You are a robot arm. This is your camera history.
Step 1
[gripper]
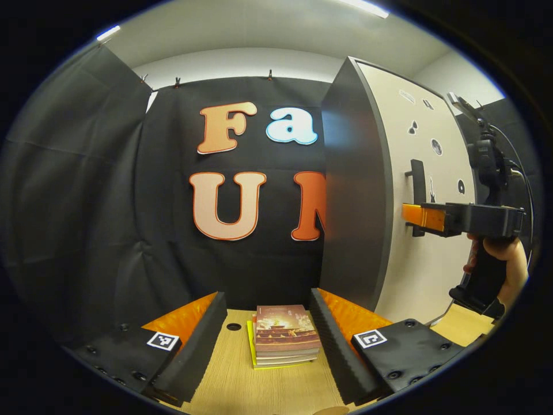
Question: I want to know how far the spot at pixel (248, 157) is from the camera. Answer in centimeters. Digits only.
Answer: 79.0

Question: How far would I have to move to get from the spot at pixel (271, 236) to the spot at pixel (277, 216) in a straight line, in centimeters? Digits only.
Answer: 9.9

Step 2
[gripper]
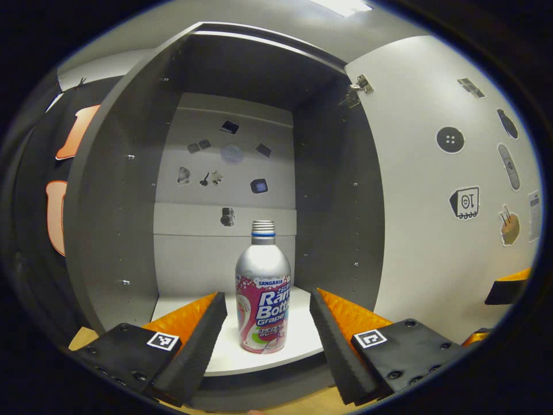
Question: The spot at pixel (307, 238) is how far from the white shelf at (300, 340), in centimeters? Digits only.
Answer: 28.2

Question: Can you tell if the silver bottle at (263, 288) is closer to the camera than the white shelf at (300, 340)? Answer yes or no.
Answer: yes

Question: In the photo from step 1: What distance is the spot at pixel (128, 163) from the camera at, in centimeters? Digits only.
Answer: 65.3

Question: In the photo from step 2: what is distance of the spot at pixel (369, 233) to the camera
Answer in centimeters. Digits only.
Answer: 28.7

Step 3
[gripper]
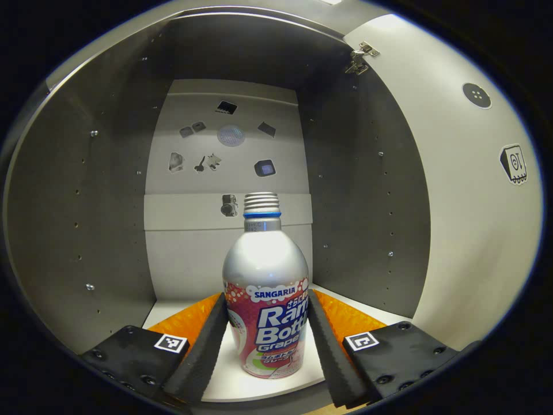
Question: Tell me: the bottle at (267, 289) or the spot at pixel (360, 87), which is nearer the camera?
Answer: bottle at (267, 289)

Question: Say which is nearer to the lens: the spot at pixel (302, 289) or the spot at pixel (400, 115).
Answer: spot at pixel (302, 289)

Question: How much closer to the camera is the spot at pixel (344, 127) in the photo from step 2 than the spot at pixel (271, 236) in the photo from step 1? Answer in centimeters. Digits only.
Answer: 41.5

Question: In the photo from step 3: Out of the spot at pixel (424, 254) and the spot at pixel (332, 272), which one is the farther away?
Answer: spot at pixel (332, 272)

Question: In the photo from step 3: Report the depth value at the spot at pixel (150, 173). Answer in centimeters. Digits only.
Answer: 31.3

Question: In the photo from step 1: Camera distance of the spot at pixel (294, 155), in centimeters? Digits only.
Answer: 80.1

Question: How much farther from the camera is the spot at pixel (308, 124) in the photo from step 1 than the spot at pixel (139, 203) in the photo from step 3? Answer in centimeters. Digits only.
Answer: 55.8

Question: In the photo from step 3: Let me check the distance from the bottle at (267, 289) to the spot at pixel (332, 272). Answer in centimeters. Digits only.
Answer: 29.3

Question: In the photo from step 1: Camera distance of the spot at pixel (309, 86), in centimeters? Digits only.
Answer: 85.0

